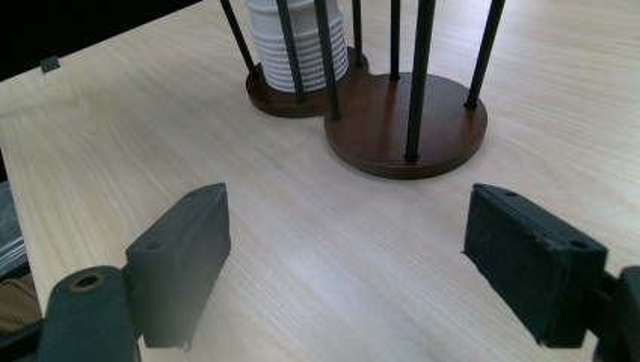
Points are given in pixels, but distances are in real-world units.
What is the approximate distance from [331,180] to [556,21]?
0.276 m

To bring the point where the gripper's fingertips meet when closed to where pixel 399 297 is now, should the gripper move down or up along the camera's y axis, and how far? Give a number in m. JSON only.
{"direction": "down", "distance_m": 0.047}

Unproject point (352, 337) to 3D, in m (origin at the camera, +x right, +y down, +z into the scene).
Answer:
(0.014, 0.067, 0.140)

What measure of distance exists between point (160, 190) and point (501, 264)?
0.207m

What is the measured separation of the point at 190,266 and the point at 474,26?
351 mm

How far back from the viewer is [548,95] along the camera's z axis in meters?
0.232

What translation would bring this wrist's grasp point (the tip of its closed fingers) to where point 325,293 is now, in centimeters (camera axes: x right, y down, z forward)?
(-0.6, 4.7, 4.3)

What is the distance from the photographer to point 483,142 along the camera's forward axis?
0.209m

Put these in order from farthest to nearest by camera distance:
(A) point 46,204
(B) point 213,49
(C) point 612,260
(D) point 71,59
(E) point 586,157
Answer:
(D) point 71,59, (B) point 213,49, (A) point 46,204, (E) point 586,157, (C) point 612,260

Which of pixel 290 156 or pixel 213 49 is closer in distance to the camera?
pixel 290 156

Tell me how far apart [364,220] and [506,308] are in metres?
0.076

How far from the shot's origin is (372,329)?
0.462ft

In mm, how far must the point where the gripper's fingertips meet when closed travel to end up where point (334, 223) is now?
72

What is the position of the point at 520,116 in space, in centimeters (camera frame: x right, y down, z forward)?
(13.6, -4.3, 22.1)

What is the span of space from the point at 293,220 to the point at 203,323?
69 millimetres

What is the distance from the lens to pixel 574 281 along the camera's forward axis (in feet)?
0.211

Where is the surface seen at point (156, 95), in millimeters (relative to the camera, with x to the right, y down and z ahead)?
(-159, -82, 318)

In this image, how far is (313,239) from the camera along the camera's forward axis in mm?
177

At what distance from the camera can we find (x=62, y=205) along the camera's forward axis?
22.6 centimetres

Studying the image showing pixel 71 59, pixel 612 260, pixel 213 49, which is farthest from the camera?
pixel 71 59

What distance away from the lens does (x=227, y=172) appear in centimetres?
22.5

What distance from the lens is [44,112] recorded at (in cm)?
32.8

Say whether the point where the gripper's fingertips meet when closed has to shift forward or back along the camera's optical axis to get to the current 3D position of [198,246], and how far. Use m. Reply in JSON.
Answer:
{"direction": "back", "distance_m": 0.036}

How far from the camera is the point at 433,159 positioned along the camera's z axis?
19.0cm

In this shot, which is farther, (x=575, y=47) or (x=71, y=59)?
(x=71, y=59)

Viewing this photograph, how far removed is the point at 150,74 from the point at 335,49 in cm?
22.0

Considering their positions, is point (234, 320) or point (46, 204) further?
point (46, 204)
